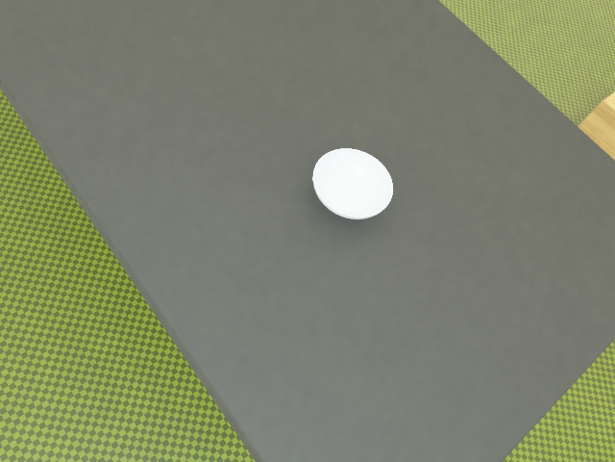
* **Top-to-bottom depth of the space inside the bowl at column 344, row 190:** 2cm
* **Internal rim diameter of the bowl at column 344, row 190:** 9cm
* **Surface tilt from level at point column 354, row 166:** 42°
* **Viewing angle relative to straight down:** 32°
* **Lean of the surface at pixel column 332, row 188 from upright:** 90°
